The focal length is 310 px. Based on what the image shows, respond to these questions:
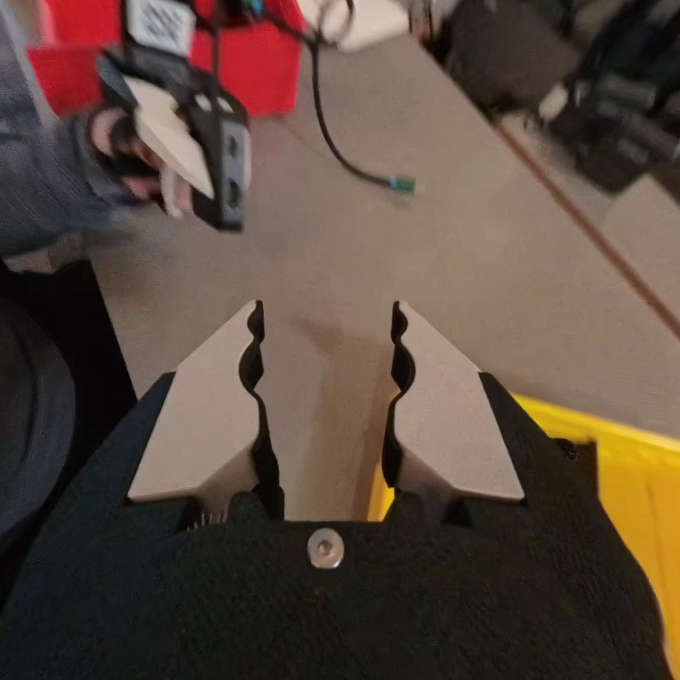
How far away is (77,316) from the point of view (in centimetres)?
40.9

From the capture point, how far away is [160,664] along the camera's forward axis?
0.131ft

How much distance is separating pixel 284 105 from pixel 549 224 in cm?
39.7

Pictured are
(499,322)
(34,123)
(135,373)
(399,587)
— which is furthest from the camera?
(34,123)

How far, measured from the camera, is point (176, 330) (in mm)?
318

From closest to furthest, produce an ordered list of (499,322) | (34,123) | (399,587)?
(399,587), (499,322), (34,123)

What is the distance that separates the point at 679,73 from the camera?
140.0 centimetres

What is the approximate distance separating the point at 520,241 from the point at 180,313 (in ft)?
1.399

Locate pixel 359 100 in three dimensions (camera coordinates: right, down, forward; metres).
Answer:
(0.027, -0.358, 0.458)

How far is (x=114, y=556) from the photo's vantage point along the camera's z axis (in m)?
0.052

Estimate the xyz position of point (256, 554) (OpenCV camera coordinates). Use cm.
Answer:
(-1.3, 3.3, 5.0)

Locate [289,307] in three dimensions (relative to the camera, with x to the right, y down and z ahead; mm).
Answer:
(-57, -37, 344)

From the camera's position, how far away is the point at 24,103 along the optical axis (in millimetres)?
1228

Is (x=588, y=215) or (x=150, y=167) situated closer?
(x=150, y=167)

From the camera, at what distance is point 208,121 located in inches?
6.44

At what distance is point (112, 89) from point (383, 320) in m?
0.285

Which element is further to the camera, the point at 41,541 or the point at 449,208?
the point at 449,208

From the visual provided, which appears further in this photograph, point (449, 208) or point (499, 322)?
point (449, 208)

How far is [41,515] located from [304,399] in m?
0.319

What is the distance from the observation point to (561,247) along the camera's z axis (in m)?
0.421

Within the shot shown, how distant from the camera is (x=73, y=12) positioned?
0.389 metres

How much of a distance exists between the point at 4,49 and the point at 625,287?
2.407 meters

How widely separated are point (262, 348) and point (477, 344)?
0.239m
